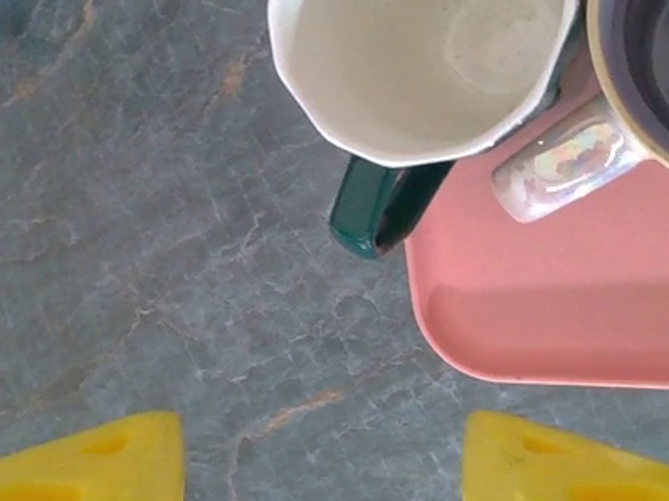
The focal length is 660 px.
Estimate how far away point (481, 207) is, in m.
0.28
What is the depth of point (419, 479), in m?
0.31
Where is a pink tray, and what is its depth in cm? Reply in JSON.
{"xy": [647, 284], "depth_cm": 25.0}
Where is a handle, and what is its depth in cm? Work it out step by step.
Location: (589, 150)
Edge pixels: (543, 135), (586, 195)
Size in the image = √((586 - 543)² + (195 - 135)²) = 74 px
Real size ≈ 1.9 cm
Depth = focal length × real size / size in the image = 660 × 1.9 / 74 = 16.9 cm
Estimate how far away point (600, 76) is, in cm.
14.5
